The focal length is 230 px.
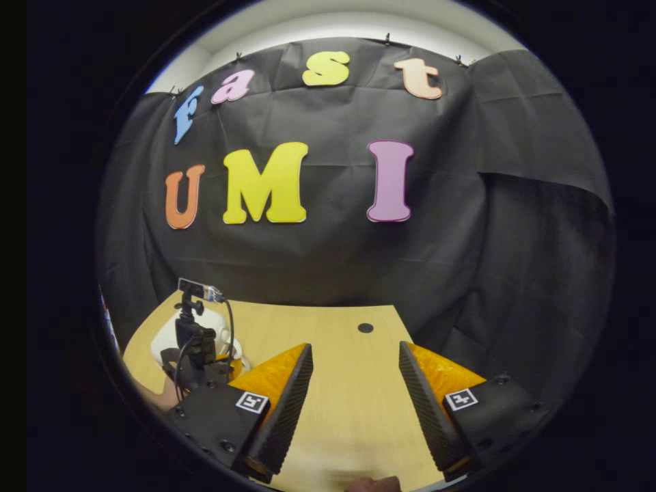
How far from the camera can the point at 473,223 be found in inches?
31.20

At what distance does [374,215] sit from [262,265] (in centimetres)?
48.8

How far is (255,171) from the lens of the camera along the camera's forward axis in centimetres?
79.5

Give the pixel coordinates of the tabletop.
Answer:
(365, 328)

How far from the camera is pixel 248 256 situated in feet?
2.873

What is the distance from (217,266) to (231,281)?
0.317ft

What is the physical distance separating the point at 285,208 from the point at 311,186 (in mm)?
133

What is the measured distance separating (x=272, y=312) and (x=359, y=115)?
0.943m

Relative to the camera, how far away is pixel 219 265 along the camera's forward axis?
0.894m

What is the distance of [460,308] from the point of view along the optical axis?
89.2 centimetres

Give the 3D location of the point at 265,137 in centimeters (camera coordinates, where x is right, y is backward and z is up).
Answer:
(-25.1, -75.9, 47.9)

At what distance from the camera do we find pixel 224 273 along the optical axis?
0.902 meters

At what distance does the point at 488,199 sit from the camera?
76.3 centimetres

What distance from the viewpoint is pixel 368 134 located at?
0.742m

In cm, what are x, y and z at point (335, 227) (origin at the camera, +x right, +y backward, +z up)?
(2.9, -82.4, 8.0)

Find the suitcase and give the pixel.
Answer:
[162, 342]
